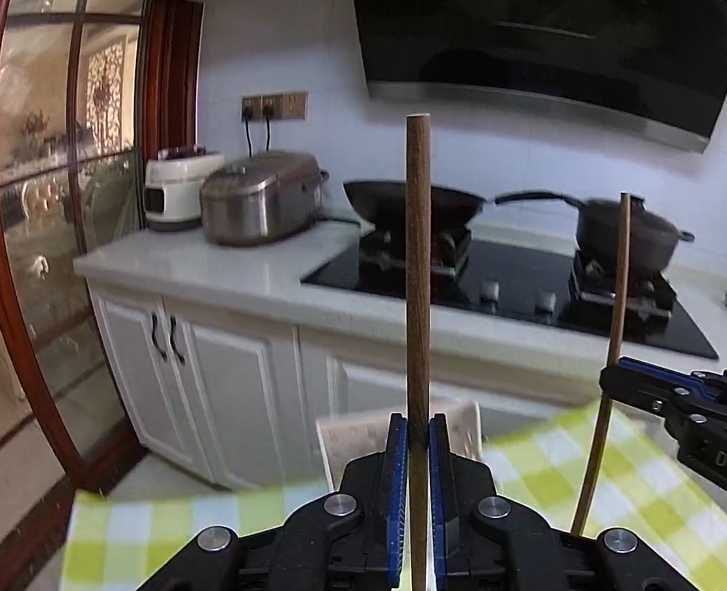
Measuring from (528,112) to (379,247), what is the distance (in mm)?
563

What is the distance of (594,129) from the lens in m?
0.875

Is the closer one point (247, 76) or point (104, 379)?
point (247, 76)

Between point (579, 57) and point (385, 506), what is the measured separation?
96.6 centimetres

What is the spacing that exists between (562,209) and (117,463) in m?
1.735

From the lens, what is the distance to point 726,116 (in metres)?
0.684

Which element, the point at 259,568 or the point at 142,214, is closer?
the point at 259,568

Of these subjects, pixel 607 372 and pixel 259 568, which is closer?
pixel 259 568

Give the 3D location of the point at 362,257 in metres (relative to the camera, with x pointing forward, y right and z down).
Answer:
(0.853, -0.002, -0.080)

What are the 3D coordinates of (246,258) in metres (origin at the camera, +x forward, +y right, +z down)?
(0.889, -0.267, -0.086)

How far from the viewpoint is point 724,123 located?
694mm

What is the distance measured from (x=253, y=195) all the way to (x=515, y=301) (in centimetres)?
62.8

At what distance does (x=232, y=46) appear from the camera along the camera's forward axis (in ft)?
3.833

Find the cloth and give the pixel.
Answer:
[645, 486]

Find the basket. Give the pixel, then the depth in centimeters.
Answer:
[469, 427], 34.4 centimeters

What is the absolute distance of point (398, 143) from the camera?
3.595ft

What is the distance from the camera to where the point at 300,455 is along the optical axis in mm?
881

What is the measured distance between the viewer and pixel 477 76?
83.8cm

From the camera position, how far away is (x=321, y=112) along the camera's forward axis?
1147 millimetres
